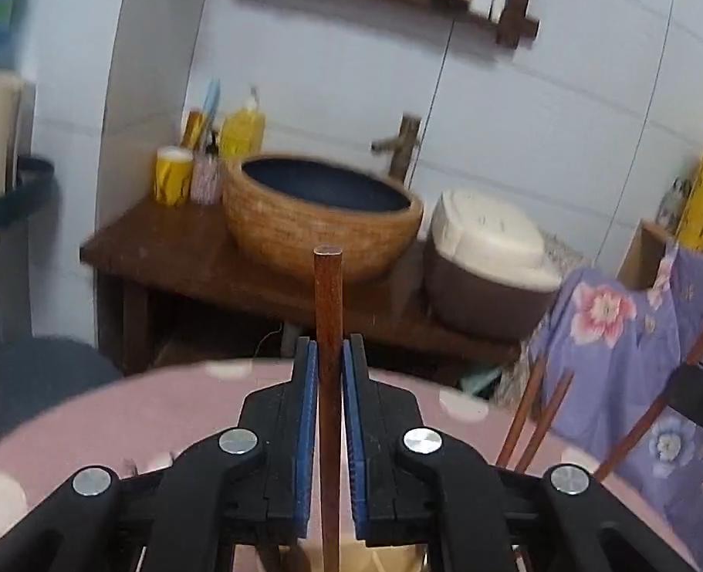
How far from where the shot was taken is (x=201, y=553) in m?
0.06

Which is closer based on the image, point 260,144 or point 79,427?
point 79,427

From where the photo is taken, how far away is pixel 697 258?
925 millimetres

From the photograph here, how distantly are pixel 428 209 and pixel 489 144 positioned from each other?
22.5cm

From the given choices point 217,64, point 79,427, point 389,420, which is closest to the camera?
point 389,420

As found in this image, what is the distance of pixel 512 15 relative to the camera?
913 millimetres

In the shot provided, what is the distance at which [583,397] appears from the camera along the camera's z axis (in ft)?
2.51

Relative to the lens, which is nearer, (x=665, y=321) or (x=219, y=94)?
(x=665, y=321)

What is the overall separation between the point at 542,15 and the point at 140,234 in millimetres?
1042

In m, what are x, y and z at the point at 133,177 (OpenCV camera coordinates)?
(-0.450, -0.216, 0.883)

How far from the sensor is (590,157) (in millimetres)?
1110

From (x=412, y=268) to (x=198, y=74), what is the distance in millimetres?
686

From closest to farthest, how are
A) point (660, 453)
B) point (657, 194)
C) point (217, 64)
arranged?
point (660, 453) → point (217, 64) → point (657, 194)

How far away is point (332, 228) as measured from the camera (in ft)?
2.44

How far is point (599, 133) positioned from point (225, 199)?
0.95m

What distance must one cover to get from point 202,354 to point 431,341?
0.47m

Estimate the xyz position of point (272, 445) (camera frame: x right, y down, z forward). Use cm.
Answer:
(-1.5, 3.1, 8.7)

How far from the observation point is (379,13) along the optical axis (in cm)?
96.4

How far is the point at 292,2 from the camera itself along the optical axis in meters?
0.95

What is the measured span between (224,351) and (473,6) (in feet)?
3.02

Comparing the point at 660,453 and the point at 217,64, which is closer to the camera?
the point at 660,453

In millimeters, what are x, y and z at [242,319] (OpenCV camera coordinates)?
(-242, 79, 1041)

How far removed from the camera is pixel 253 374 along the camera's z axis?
572mm
